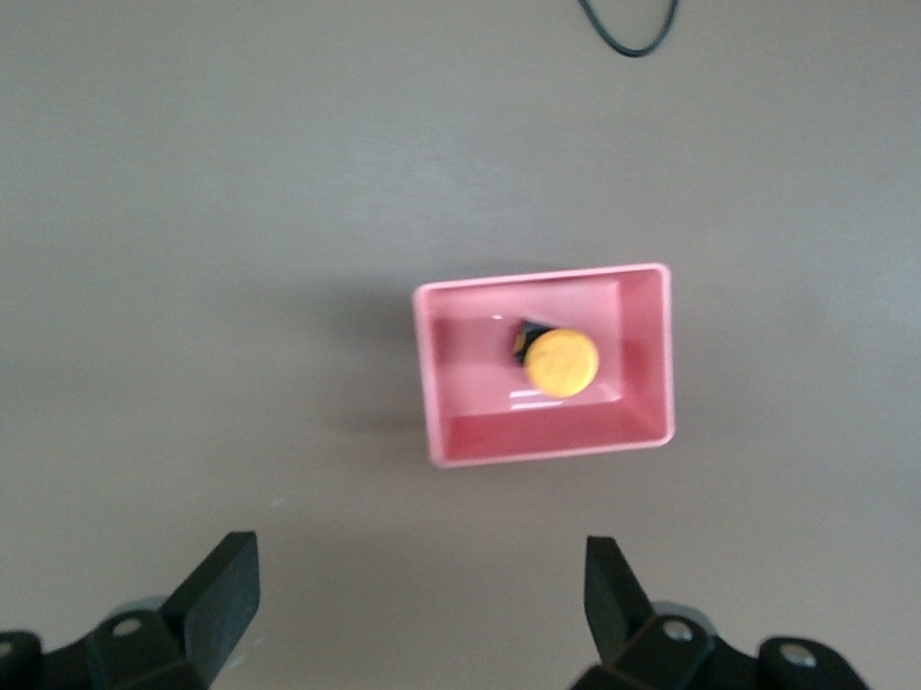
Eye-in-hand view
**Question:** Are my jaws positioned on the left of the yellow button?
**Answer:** Yes.

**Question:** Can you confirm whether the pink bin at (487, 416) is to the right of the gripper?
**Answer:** Yes.

